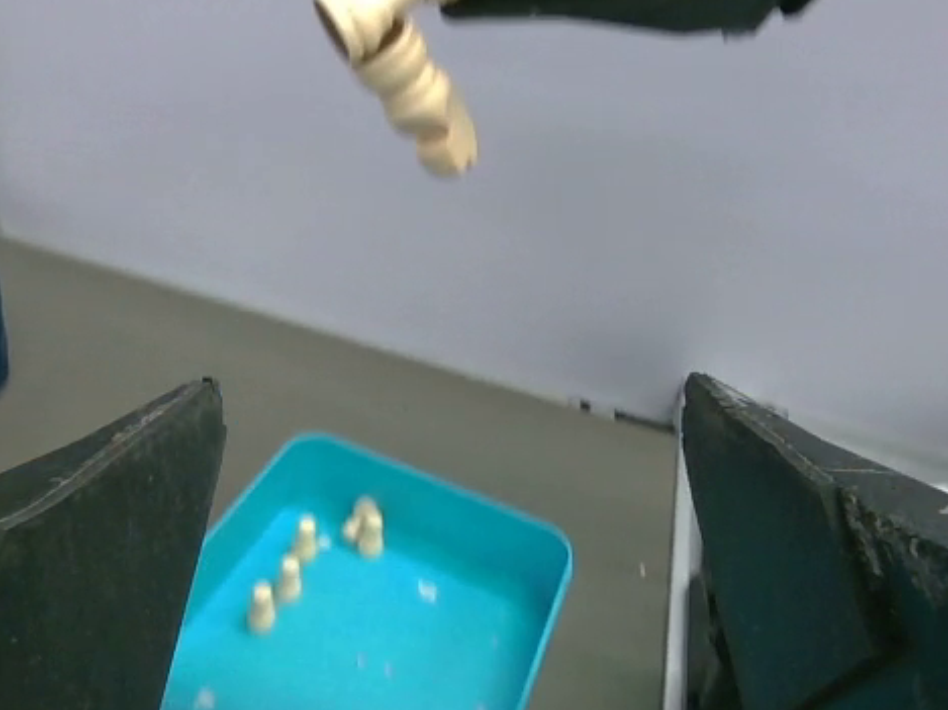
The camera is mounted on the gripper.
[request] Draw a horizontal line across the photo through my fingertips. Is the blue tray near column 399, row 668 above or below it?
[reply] below
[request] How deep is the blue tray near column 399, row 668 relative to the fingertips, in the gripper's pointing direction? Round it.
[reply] ~0.04 m
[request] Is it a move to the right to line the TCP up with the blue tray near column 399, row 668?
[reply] nope
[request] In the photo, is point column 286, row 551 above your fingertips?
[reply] nope
